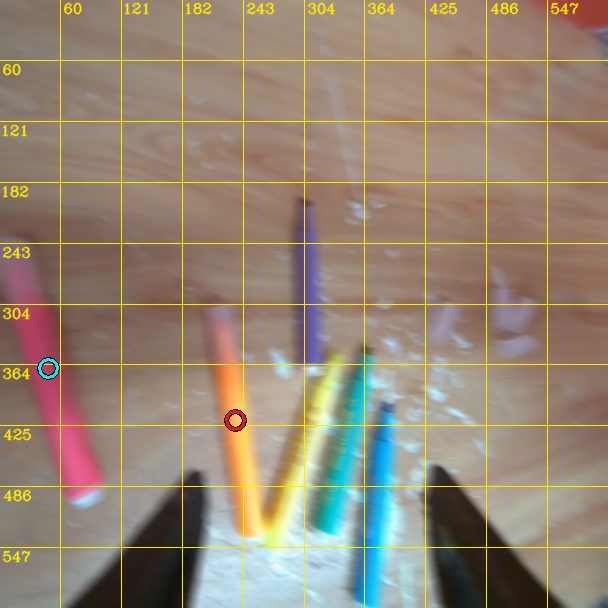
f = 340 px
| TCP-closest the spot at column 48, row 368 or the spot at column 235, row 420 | the spot at column 235, row 420 |
